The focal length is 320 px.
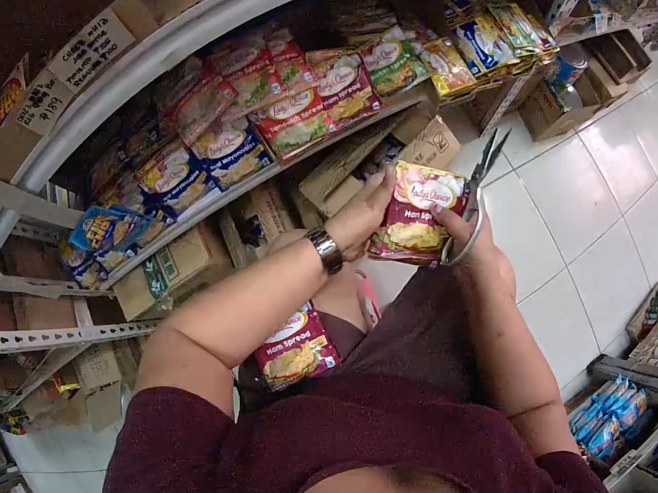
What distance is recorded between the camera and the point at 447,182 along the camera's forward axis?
0.361 meters

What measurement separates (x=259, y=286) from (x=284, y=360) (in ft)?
0.438

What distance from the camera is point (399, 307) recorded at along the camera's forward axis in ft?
1.608

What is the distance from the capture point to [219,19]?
0.717ft

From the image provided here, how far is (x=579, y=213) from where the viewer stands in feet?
2.915

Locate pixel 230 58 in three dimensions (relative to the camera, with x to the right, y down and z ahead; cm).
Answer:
(-15.4, -27.9, 39.6)

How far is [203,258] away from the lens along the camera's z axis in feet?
2.004

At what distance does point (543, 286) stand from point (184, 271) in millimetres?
1067

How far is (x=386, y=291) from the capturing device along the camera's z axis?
902 millimetres

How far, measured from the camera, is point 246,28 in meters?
0.395

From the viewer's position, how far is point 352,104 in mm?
473

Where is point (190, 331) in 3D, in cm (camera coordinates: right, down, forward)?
(-14.7, 9.1, 30.4)

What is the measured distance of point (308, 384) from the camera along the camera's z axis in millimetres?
387

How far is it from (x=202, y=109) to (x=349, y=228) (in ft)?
0.909

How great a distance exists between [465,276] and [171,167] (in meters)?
0.466

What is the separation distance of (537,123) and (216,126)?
40.12 inches

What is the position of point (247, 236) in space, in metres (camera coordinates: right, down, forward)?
(-0.203, -0.024, 0.770)
